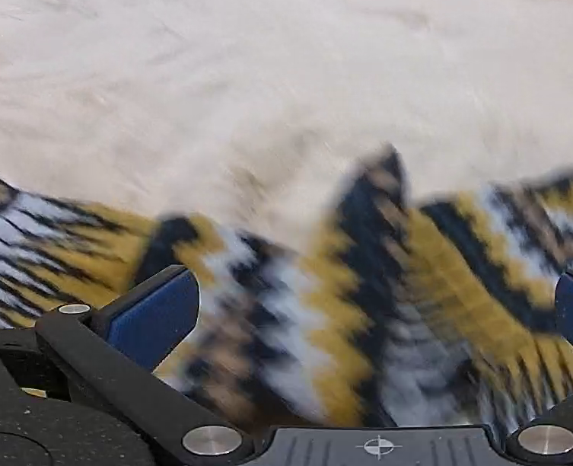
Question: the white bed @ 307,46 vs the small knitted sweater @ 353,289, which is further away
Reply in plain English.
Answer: Checking the white bed @ 307,46 against the small knitted sweater @ 353,289, the farther from the camera turns out to be the white bed.

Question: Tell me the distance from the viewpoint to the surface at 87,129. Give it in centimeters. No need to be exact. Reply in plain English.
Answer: The camera is separated from the surface at 87,129 by 32 centimeters.

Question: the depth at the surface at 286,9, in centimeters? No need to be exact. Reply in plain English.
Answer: The camera sees the surface at 286,9 at a depth of 53 centimeters.

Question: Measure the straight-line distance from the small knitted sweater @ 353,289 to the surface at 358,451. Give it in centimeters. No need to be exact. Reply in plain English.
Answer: The real-world distance between the small knitted sweater @ 353,289 and the surface at 358,451 is approximately 13 centimeters.

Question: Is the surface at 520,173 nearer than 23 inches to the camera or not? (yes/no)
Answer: Yes

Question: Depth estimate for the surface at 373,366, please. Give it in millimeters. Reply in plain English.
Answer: Relative to the camera, the surface at 373,366 sits at a depth of 180 millimeters.

